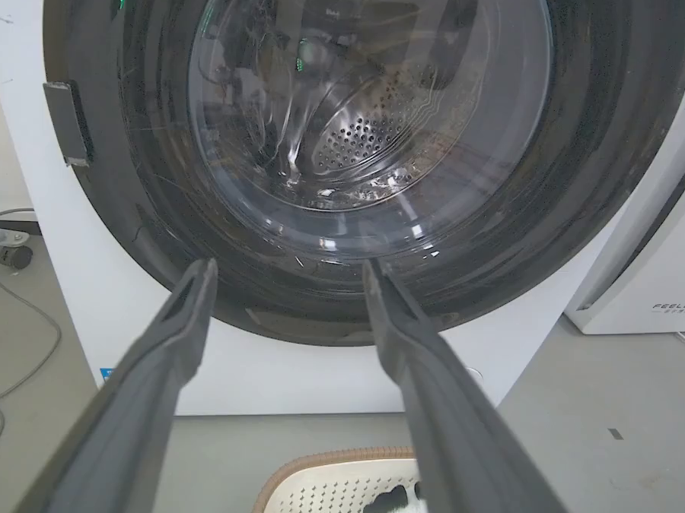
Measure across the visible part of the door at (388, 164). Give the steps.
Physical span ≈ 47.5 cm
Edge pixels: (73, 164), (648, 164)
Span in pixels = 648 - 73 = 575 px
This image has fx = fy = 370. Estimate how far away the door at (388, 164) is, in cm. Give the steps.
Distance = focal length * physical span / span in pixels = 370 * 47.5 / 575 = 30.6 cm
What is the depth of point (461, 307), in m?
0.390
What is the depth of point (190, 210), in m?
0.338
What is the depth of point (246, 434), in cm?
56.1
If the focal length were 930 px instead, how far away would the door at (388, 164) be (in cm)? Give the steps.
Distance = focal length * physical span / span in pixels = 930 * 47.5 / 575 = 76.8 cm
